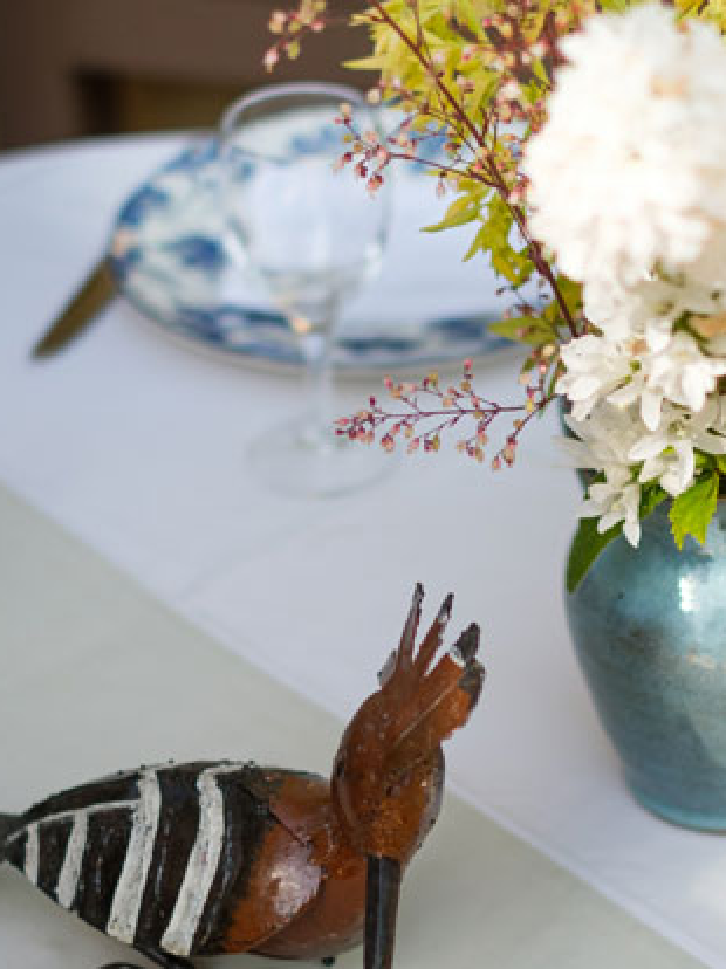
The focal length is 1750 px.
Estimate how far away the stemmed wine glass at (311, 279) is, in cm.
101.2
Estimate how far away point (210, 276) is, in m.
1.18
